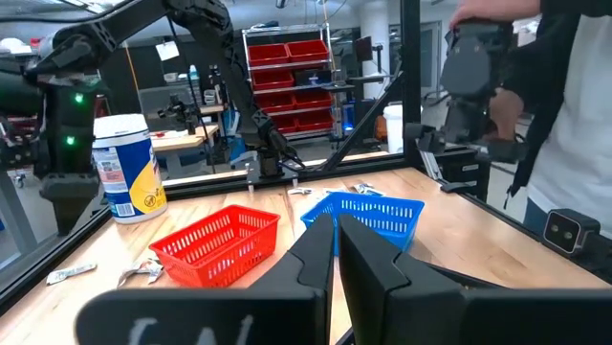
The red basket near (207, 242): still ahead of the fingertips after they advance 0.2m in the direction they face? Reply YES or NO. YES
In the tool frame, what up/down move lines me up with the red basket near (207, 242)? down 0.204m
